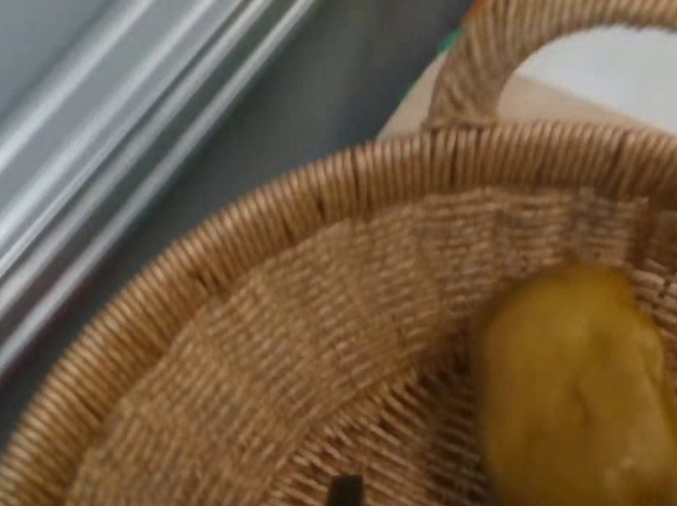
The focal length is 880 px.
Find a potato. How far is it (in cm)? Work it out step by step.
Location: (586, 420)
Edge pixels: (483, 457), (675, 406)
Size in the image = √((675 - 483)² + (457 - 406)²) = 199 px
Actual size ≈ 5.4 cm
Depth = focal length · actual size / size in the image = 880 · 5.4 / 199 = 23.9 cm
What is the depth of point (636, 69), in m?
0.35
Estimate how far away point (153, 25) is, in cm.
35.4
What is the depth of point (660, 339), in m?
0.25
